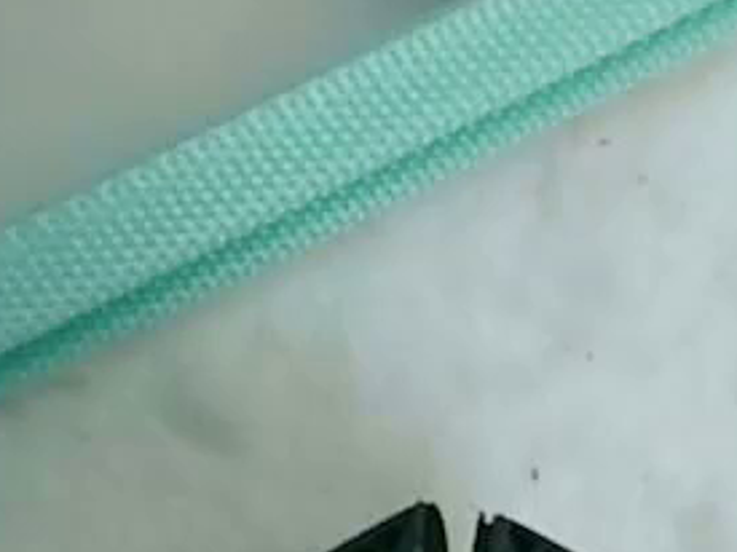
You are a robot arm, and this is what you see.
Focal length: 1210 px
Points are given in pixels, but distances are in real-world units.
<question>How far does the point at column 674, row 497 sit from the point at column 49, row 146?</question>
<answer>3.2 inches</answer>
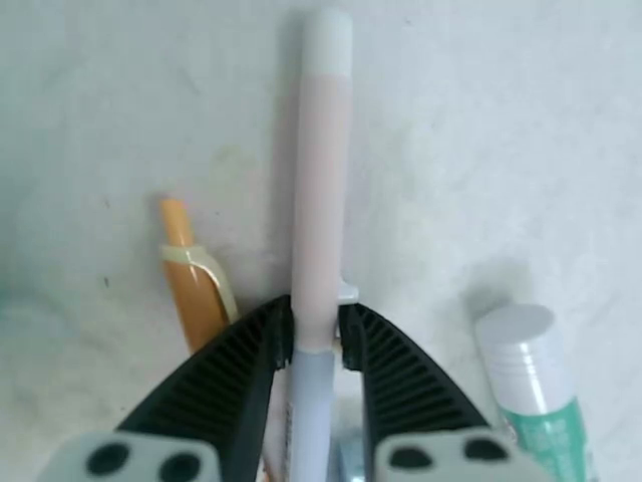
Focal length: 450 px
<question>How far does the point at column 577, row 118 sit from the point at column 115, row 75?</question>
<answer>4.4 inches</answer>
